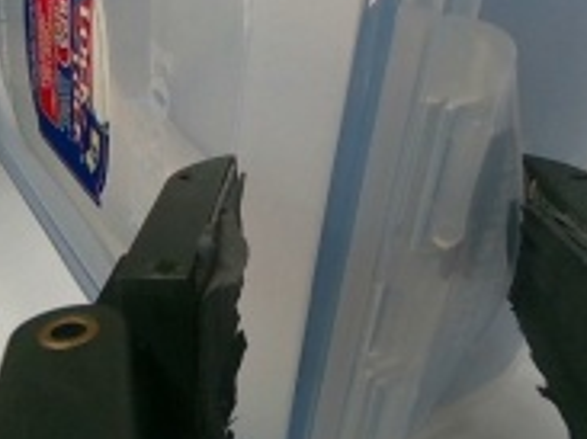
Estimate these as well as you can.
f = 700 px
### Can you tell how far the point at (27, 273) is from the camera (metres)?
0.271 metres, roughly.

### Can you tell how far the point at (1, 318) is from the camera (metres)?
0.267 metres, roughly.

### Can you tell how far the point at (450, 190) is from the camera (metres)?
0.085 metres, roughly.

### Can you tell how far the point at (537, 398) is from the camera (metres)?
0.161 metres, roughly.

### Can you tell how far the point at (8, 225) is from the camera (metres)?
0.289 metres, roughly.

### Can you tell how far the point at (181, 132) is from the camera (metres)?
0.133 metres, roughly.

